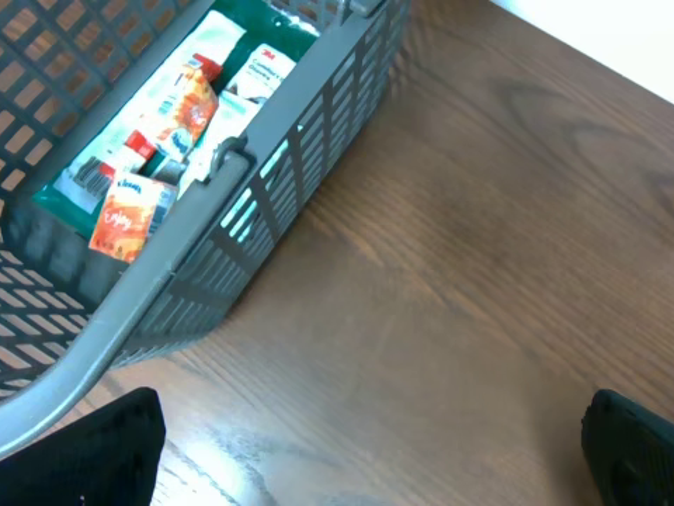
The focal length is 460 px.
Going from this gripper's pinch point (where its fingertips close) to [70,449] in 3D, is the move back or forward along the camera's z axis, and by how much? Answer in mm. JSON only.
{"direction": "back", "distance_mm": 22}

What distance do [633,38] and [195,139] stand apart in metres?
0.472

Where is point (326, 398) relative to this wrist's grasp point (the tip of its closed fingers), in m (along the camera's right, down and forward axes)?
(-0.015, 0.105, 0.342)

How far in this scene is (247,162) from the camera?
0.192 metres

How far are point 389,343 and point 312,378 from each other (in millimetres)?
82

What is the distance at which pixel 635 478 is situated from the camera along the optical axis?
74mm

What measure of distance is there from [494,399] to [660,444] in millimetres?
397

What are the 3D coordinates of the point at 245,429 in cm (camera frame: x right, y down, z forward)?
(-8.5, 16.5, 43.2)

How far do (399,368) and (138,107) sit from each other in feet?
1.196

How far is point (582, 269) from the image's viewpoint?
1.512 feet

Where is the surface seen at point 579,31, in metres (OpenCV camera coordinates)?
(0.279, -0.255, 0.503)

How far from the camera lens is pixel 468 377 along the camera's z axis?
438 mm

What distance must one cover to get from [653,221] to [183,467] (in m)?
0.540

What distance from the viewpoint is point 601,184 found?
48.2 cm

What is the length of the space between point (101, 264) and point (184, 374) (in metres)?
0.128

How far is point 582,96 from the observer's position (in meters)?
0.508

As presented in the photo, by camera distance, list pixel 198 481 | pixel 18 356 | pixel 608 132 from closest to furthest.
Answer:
pixel 18 356 → pixel 198 481 → pixel 608 132

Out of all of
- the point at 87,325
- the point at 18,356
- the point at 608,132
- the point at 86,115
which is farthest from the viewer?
the point at 608,132

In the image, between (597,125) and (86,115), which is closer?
(86,115)

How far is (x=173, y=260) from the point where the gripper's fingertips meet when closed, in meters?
0.117

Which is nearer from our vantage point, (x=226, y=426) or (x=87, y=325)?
(x=87, y=325)

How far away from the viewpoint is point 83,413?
1.438 ft

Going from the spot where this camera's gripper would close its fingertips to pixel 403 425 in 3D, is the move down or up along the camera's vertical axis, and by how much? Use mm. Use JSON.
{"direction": "down", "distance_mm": 130}

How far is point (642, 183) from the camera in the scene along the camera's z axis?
482 millimetres

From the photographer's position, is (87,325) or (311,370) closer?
(87,325)

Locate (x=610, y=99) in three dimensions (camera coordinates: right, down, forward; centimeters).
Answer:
(31.9, -18.0, 50.7)

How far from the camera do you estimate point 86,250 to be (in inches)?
17.45
